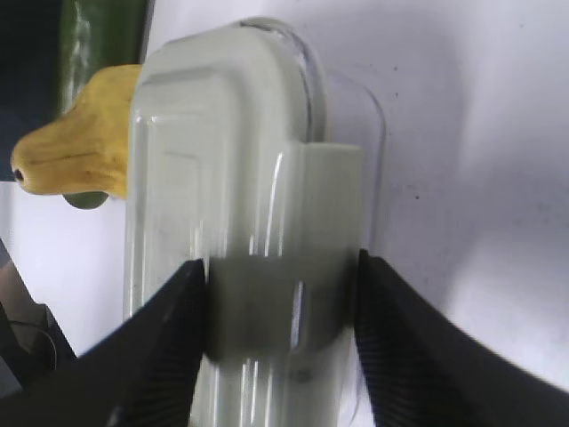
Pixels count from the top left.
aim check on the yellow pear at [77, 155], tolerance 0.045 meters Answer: no
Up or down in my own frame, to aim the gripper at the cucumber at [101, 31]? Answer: It's up.
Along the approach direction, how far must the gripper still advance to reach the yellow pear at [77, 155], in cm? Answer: Still 8.2 centimeters.
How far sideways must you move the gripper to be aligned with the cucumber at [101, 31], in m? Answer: 0.103 meters left, approximately.
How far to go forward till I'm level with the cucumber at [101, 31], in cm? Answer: Around 18.0 centimeters forward.
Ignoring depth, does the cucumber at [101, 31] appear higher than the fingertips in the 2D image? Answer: Yes.
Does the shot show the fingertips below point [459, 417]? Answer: No.
